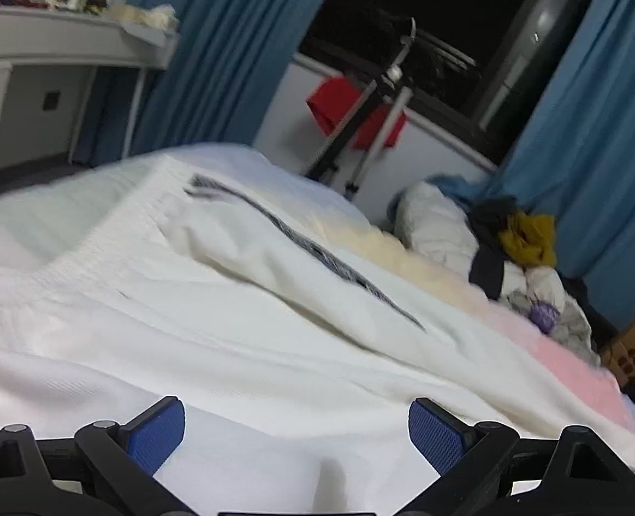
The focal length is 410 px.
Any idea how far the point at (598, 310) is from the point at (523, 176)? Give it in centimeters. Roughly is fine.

79

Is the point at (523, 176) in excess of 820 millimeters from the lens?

yes

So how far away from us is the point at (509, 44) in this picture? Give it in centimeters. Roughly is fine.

149

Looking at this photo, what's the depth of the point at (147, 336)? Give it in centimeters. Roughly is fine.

21

